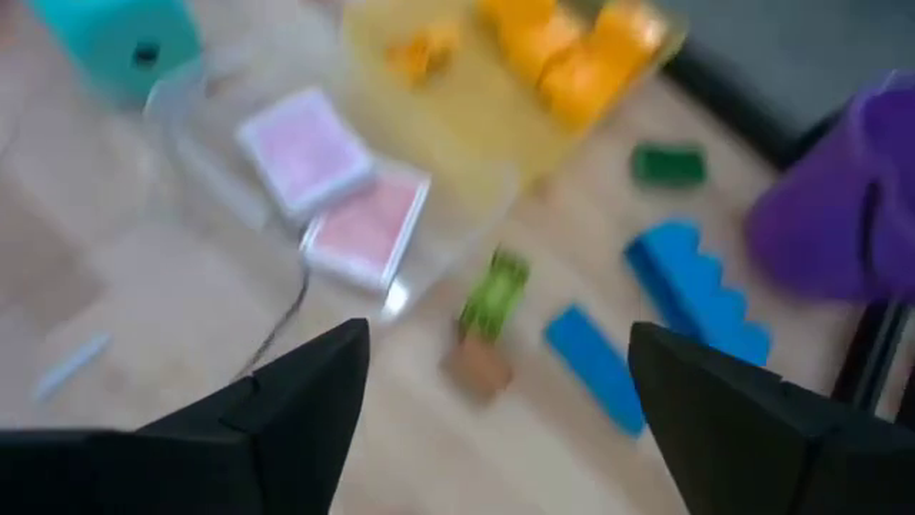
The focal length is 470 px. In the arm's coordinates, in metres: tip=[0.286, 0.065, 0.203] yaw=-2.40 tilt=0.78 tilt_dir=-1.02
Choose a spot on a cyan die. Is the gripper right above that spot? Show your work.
Cyan die: at (129, 37)
Going straight down, the gripper lands at: (415, 416)
Gap right in the picture ~ -0.204 m
Gap up in the picture ~ 0.229 m
Picture right, in the arm's axes = (cos(yaw), sin(yaw)) = (cos(-2.40), sin(-2.40)) = (-0.737, -0.675)
Picture up, in the arm's axes = (-sin(yaw), cos(yaw)) = (0.675, -0.737)
Move = gap right * picture right + gap up * picture up = -0.204 * (-0.737, -0.675) + 0.229 * (0.675, -0.737) = (0.305, -0.031) m
New position = tip + move = (0.286, 0.065) + (0.305, -0.031) = (0.591, 0.034) m
Distance to move = sqrt(0.305**2 + (-0.031)**2) = 0.307 m
Lined up (within 0.02 m)? 0.307 >= 0.02, so no
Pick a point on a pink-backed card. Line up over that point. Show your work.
Pink-backed card: at (358, 236)
Going straight down, the gripper lands at: (415, 416)
Gap right in the picture ~ -0.046 m
Gap up in the picture ~ 0.115 m
Picture right, in the arm's axes = (cos(yaw), sin(yaw)) = (cos(-2.40), sin(-2.40)) = (-0.737, -0.675)
Picture up, in the arm's axes = (-sin(yaw), cos(yaw)) = (0.675, -0.737)
Move = gap right * picture right + gap up * picture up = -0.046 * (-0.737, -0.675) + 0.115 * (0.675, -0.737) = (0.112, -0.054) m
New position = tip + move = (0.286, 0.065) + (0.112, -0.054) = (0.398, 0.011) m
Distance to move = sqrt(0.112**2 + (-0.054)**2) = 0.124 m
Lined up before moving (within 0.02 m)? 0.124 >= 0.02, so no
